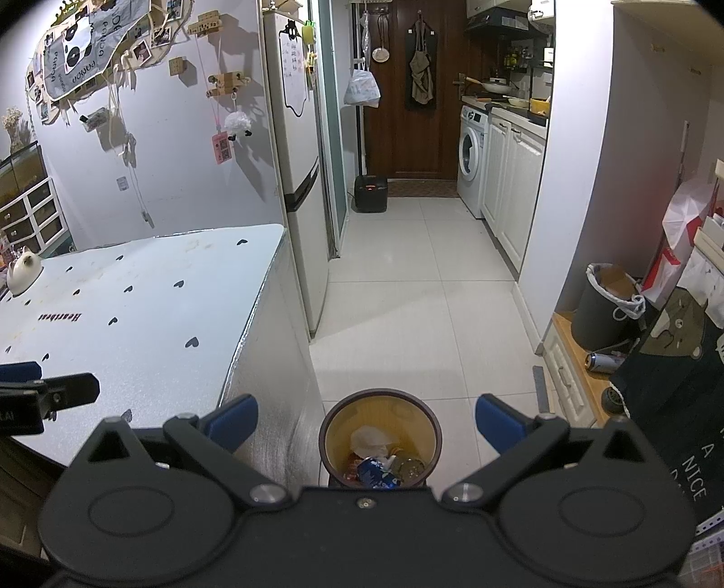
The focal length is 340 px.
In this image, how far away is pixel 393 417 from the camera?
0.77 meters

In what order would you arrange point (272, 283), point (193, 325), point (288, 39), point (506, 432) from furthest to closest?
1. point (288, 39)
2. point (272, 283)
3. point (193, 325)
4. point (506, 432)

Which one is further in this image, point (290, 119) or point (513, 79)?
point (513, 79)

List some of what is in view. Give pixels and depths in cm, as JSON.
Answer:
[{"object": "fridge", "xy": [299, 181], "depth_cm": 116.5}, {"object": "can", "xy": [600, 362], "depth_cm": 98.3}, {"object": "grey bucket", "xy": [604, 303], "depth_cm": 95.7}, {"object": "washing machine", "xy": [471, 158], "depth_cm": 228.7}, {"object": "round brown bin", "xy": [380, 441], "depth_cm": 77.7}, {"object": "white table", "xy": [136, 317], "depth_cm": 58.0}]

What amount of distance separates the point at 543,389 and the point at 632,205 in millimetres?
841

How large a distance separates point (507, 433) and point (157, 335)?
2.032ft

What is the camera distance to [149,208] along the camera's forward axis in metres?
1.08

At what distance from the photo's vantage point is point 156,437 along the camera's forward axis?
73 millimetres

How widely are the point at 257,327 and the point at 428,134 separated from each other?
112.67 inches

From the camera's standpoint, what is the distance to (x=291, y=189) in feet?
3.60

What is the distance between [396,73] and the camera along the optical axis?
2393 mm

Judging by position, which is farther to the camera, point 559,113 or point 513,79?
point 513,79

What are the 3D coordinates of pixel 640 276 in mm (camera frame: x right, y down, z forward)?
(1121, -156, 1056)

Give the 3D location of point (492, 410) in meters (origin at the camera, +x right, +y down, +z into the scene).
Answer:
(0.043, 0.034, 0.110)

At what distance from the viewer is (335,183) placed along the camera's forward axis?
192.5 centimetres

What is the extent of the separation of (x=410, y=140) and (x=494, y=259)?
1549mm

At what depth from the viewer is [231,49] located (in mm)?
718

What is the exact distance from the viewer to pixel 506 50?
212.2cm
